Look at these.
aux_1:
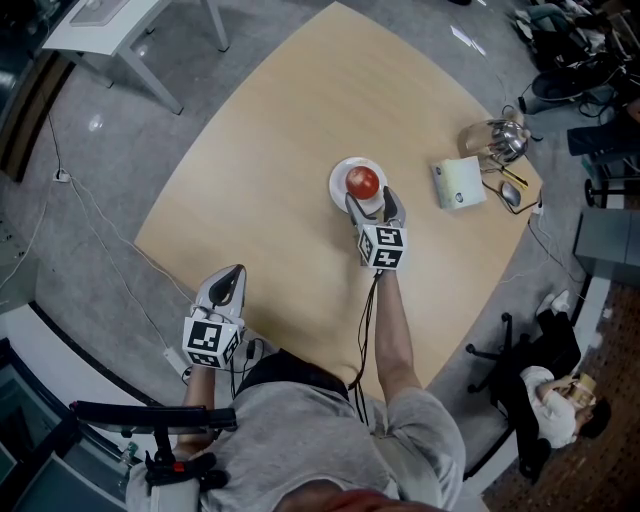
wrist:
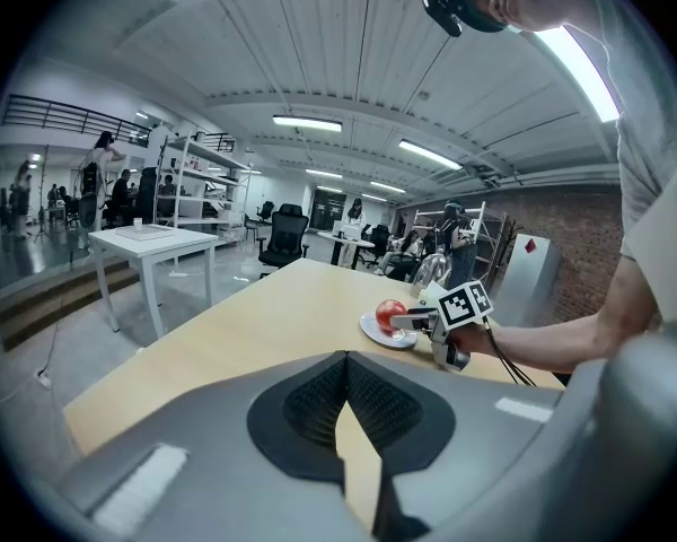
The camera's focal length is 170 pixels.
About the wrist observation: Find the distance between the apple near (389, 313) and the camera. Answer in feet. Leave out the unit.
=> 1.3
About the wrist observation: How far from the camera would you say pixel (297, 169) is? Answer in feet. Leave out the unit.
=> 15.9
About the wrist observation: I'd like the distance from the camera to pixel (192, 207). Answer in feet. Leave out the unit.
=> 13.2
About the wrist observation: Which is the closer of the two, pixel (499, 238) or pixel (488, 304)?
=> pixel (488, 304)
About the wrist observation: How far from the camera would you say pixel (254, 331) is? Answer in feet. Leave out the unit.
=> 1.1
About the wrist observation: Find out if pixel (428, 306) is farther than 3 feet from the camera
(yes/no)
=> no
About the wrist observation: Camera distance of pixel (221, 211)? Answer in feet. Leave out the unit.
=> 10.0
